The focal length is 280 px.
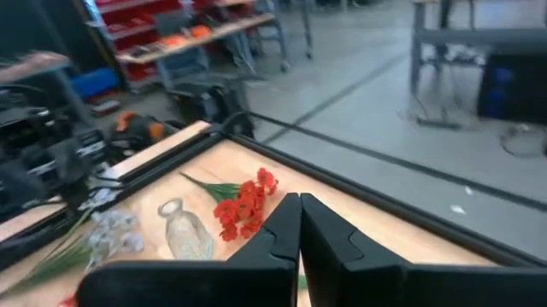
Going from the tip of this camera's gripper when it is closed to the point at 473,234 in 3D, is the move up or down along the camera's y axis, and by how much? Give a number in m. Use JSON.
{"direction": "down", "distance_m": 0.089}

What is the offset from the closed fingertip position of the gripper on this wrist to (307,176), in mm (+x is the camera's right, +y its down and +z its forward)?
(55, 24, 459)

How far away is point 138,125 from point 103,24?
272.6cm

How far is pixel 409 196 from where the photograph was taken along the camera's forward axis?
1.631 meters

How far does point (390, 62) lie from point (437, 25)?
948mm

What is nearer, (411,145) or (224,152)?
(224,152)

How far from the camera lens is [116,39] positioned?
3650mm

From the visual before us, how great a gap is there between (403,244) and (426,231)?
42mm

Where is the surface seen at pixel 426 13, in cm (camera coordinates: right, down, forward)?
(133.8, -126.0, 242.4)

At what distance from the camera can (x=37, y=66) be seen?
200.7cm

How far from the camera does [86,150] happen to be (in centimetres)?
43.7

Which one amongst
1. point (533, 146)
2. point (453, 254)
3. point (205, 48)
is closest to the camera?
point (453, 254)

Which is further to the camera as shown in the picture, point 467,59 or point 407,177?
point 467,59

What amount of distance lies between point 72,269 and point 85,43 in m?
4.151

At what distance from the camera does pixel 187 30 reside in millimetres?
3133

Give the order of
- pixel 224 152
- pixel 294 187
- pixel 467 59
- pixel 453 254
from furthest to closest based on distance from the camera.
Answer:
pixel 467 59 > pixel 224 152 > pixel 294 187 > pixel 453 254

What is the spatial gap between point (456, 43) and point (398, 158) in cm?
116.9

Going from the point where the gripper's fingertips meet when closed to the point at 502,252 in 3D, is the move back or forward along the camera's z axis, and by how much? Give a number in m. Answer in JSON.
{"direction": "forward", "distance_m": 0.239}

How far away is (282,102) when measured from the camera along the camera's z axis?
309.4 cm

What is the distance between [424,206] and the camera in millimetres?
1544

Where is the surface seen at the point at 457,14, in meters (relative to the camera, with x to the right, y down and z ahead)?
(1.610, -1.252, 2.422)

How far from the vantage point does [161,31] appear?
3660mm

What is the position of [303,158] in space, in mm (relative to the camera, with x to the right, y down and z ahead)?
(221, 20, 2155)

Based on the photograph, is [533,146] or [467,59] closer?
[533,146]

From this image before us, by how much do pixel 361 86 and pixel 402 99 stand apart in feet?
1.794

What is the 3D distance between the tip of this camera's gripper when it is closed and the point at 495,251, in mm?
378

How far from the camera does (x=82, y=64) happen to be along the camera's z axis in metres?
3.646
